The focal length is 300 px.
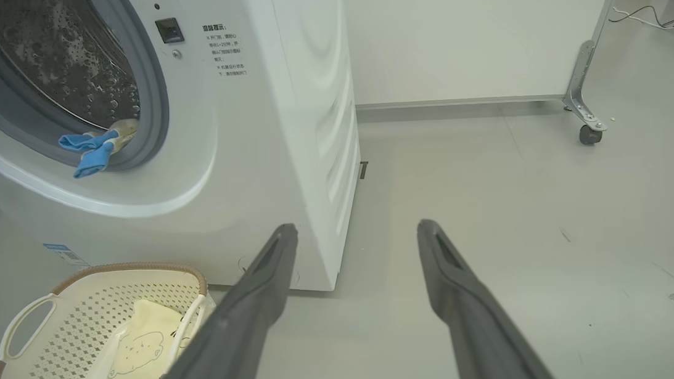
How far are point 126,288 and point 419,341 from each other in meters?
0.518

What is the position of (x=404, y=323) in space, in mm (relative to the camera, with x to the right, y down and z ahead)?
(116, 230, 508)

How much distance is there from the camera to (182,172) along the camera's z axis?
0.432 metres

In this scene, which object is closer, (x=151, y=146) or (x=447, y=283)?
(x=447, y=283)

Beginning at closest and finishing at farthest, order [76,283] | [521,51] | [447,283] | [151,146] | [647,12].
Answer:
[447,283]
[151,146]
[76,283]
[521,51]
[647,12]

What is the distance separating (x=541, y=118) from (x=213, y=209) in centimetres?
97.2

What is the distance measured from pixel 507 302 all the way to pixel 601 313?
0.149m

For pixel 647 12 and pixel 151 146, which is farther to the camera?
pixel 647 12

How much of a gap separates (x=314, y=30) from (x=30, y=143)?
0.433 metres

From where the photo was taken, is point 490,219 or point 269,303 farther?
point 490,219

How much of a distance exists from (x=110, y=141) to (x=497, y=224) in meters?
0.696

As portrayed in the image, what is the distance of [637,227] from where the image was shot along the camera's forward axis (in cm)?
56.8

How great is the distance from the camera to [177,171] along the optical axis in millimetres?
433

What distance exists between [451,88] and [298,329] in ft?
2.559

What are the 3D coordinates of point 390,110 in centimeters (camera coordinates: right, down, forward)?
(19.1, -27.9, 107.3)

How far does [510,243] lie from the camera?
0.593 m

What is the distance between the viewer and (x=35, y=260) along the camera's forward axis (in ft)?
2.507

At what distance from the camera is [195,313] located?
440 mm

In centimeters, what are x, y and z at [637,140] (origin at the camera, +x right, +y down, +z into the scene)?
(83.0, -13.6, 76.4)

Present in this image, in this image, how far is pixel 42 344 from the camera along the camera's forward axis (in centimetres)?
49.0

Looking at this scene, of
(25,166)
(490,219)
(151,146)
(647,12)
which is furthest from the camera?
(647,12)

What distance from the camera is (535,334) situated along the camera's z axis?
459 mm

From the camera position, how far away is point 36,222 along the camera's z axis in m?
0.554
